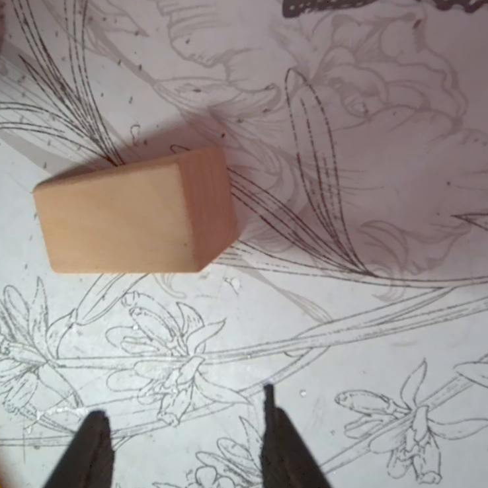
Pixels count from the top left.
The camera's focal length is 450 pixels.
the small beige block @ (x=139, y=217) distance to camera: 12.8cm
